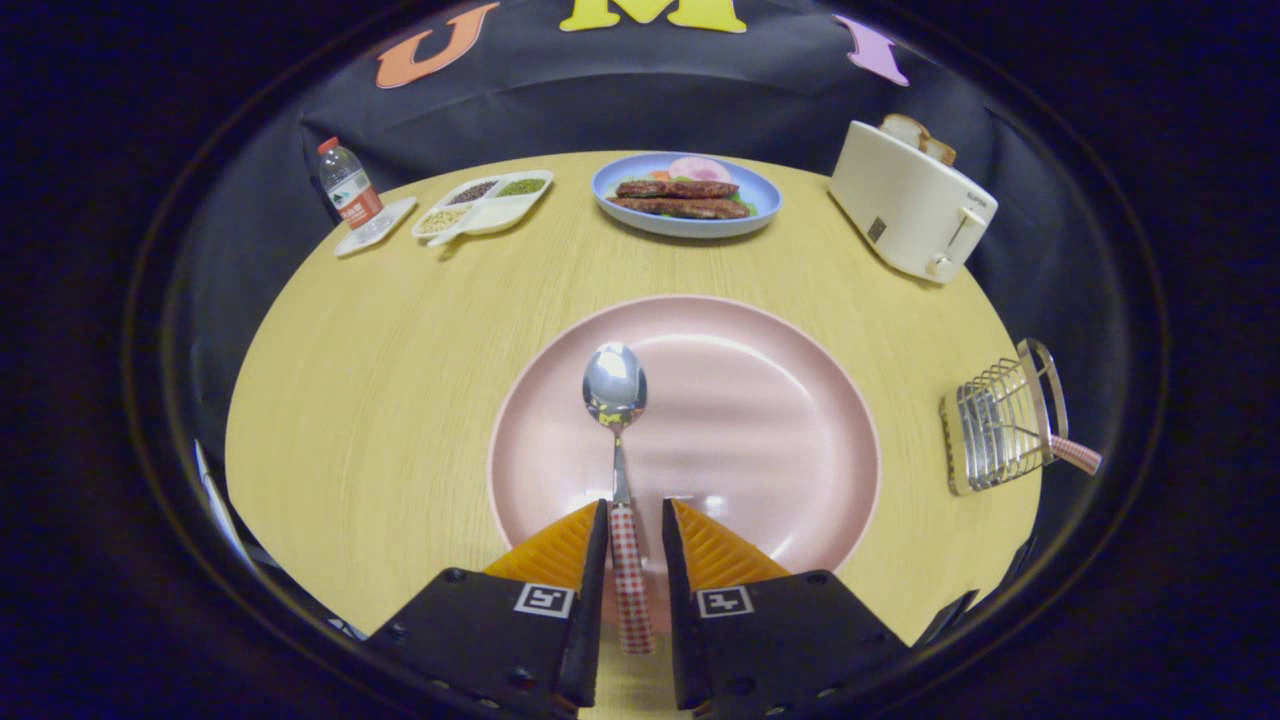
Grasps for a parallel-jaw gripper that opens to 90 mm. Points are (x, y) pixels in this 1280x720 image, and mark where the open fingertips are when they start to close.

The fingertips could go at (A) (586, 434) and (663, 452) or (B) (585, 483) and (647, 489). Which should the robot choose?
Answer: B

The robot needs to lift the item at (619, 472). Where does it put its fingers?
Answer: [[567, 481], [666, 488]]

